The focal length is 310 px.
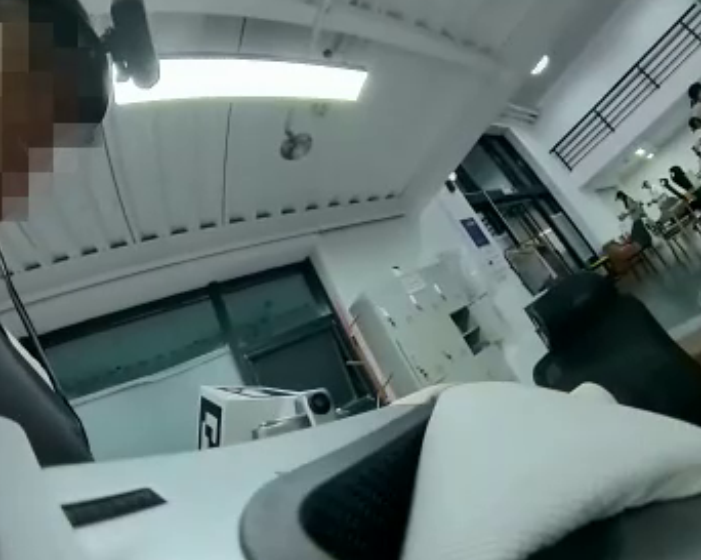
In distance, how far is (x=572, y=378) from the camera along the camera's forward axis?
0.648 meters

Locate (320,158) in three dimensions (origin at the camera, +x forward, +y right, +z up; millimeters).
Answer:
(2291, -251, 901)

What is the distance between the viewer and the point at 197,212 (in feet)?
7.308

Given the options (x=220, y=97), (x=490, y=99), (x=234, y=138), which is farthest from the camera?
(x=490, y=99)

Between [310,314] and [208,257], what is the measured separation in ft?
3.220

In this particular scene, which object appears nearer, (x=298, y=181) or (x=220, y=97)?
(x=220, y=97)

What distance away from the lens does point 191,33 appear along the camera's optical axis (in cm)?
114.0

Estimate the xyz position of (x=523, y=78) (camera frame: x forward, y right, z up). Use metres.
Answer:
(1.779, 1.210, 1.523)

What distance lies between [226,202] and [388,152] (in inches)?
53.39

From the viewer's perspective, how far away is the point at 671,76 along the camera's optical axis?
9.487ft

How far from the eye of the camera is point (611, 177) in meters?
4.747

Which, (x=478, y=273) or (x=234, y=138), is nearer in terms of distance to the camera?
(x=234, y=138)

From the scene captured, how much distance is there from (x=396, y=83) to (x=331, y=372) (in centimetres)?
229.8

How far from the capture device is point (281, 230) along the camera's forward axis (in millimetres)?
2690

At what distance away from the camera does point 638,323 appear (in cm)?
64.3

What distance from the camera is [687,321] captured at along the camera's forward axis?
1.235 metres

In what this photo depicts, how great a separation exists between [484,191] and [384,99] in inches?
119.44

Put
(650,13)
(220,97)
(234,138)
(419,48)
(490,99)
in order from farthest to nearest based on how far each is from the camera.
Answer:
(650,13) > (490,99) > (234,138) > (419,48) > (220,97)

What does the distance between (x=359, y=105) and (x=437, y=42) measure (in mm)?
675

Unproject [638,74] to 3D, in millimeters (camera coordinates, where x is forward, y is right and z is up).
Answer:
(3380, 5113, 3913)

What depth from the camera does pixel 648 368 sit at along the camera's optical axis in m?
0.565

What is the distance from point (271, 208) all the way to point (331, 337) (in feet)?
3.940

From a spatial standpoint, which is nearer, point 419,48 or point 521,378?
point 419,48
